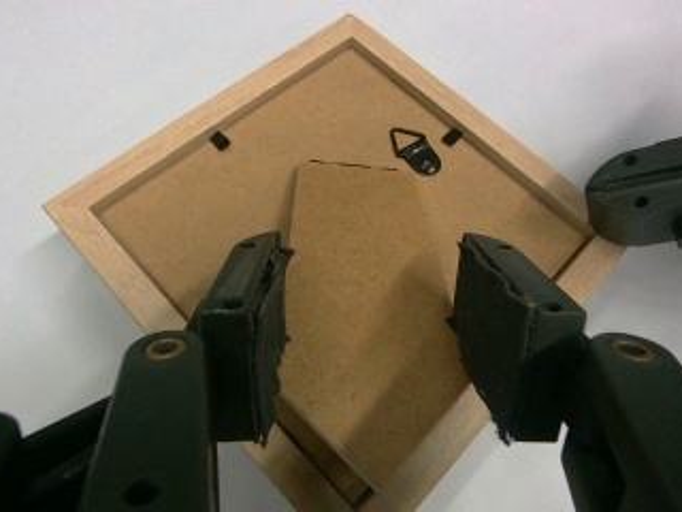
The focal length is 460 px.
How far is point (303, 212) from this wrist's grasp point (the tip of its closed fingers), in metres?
0.03

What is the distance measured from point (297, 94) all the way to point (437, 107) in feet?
0.15

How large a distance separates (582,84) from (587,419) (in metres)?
0.18

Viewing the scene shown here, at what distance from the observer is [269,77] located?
0.482ft

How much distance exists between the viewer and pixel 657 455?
1.95 inches

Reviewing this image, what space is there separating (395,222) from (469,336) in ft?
0.15

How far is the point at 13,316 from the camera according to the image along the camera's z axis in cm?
13.9

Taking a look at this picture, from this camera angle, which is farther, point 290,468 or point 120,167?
point 120,167

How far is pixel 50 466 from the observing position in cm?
6.0

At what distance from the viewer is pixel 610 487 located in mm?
61

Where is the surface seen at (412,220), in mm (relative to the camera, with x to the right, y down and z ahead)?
(20, -10, 130)

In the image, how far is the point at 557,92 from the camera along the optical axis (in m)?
0.20

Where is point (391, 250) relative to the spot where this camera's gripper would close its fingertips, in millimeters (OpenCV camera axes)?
(7, -9, 10)

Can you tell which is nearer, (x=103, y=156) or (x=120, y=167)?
(x=120, y=167)

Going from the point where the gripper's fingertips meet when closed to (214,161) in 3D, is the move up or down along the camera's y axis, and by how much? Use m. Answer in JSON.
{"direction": "up", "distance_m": 0.036}

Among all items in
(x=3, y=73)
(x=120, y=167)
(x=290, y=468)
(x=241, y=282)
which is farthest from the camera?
(x=3, y=73)

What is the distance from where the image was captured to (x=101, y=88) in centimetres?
17.7

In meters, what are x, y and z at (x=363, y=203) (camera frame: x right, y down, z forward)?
(0.006, -0.015, 0.130)

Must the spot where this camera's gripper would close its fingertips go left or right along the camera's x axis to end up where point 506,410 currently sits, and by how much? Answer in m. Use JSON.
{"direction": "right", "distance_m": 0.021}

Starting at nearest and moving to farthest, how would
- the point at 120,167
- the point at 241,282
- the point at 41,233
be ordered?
the point at 241,282 < the point at 120,167 < the point at 41,233

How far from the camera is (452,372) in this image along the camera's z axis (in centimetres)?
11.0

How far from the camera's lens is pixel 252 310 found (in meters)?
0.07

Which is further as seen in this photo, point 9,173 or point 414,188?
point 9,173

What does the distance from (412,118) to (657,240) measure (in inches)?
3.06

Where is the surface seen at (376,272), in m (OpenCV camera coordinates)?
(0.009, 0.004, 0.120)

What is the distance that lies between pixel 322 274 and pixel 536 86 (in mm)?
146

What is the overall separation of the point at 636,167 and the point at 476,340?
0.07 meters
